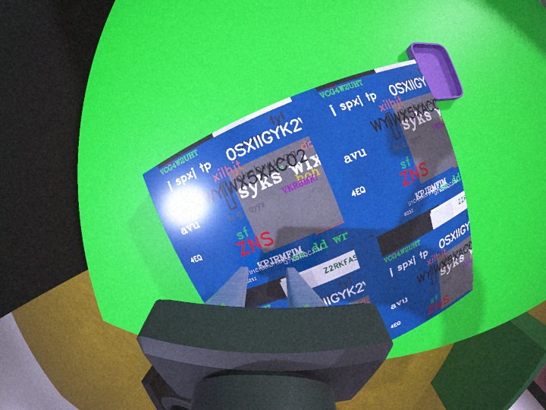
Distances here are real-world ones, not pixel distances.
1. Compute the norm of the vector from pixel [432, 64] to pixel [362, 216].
18.8 cm.
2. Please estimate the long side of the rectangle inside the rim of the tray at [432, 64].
6.0 cm.
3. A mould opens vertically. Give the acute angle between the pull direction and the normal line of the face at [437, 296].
0 degrees.
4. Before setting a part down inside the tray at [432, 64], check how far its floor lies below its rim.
0.9 cm.
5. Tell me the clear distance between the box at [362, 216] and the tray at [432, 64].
2.1 cm.
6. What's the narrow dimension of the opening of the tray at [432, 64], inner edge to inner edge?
5.1 cm.
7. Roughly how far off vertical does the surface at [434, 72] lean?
90 degrees.
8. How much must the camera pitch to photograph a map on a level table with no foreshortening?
9 degrees.
